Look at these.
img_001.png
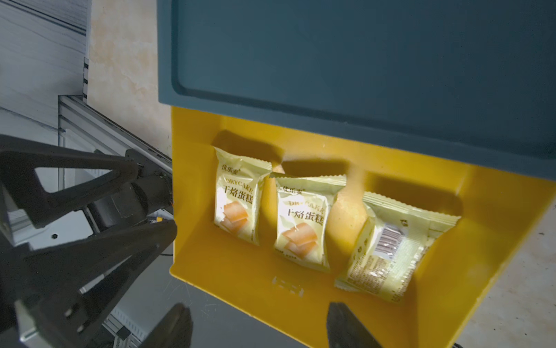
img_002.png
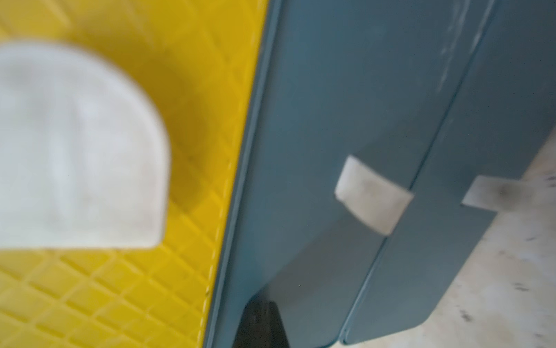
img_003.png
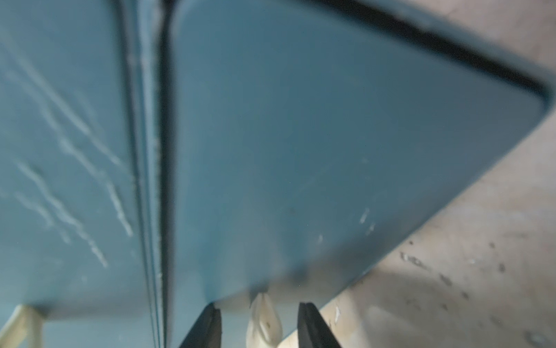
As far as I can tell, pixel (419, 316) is 72 millimetres from the camera.
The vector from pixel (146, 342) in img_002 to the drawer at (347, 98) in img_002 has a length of 102 millimetres.
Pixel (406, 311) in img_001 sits 182 millimetres from the camera.
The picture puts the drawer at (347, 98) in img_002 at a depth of 62 millimetres.
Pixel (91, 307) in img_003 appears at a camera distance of 76 millimetres.
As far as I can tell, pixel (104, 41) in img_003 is 33 millimetres from the camera.
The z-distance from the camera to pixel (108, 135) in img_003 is 39 millimetres.
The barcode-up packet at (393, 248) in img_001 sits 170 millimetres from the camera.
